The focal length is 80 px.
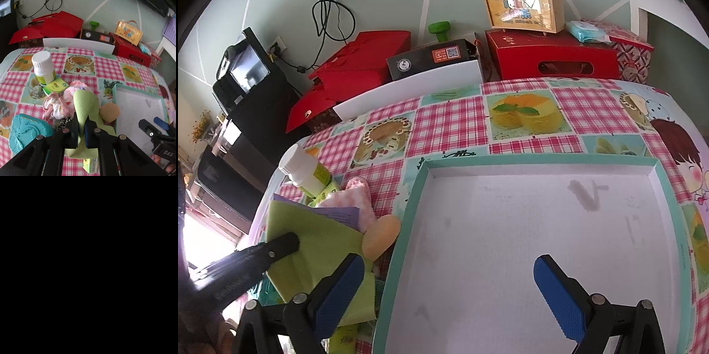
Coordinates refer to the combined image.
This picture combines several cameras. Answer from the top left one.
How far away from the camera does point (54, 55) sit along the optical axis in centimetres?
31.7

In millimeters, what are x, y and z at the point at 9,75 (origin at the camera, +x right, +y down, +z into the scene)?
(-311, -57, 218)

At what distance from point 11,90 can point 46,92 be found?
0.481 ft

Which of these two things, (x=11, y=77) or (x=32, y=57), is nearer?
(x=32, y=57)

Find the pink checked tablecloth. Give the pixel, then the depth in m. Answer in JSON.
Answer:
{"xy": [107, 67], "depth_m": 0.333}

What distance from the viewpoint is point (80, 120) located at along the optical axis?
94 millimetres

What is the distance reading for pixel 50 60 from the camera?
0.583ft

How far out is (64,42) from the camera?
0.385 meters

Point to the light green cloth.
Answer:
(85, 102)

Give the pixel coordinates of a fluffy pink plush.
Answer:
(71,93)

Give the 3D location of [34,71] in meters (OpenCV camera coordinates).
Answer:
(-0.138, -0.046, 0.183)

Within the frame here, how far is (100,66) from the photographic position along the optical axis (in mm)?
332

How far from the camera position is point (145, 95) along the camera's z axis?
282mm

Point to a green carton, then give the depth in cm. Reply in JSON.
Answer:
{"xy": [56, 86], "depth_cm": 21.6}

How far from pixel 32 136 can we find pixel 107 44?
48.3 centimetres

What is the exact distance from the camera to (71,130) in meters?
0.076

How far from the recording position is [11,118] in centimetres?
15.0

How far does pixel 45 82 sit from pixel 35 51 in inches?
9.05

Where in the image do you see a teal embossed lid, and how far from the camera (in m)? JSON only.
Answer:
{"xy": [26, 131], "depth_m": 0.088}

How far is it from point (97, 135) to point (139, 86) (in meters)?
0.334

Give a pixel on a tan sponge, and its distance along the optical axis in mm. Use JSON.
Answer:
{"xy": [110, 110], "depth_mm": 189}

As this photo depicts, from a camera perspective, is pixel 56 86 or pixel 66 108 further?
pixel 56 86

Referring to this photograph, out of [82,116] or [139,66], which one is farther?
[139,66]
